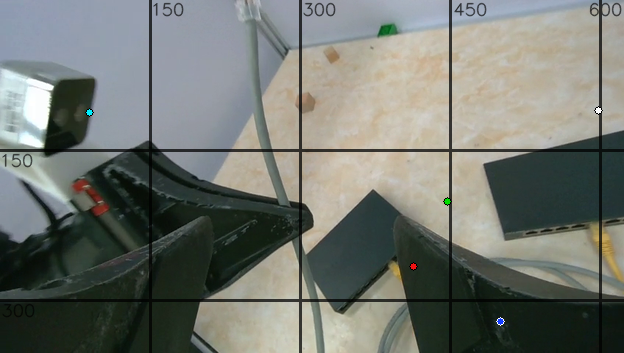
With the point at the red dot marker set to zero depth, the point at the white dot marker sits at 0.281 metres.
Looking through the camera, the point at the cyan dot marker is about 0.189 metres away.
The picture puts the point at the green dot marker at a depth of 0.447 metres.
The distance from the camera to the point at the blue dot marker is 0.066 metres.
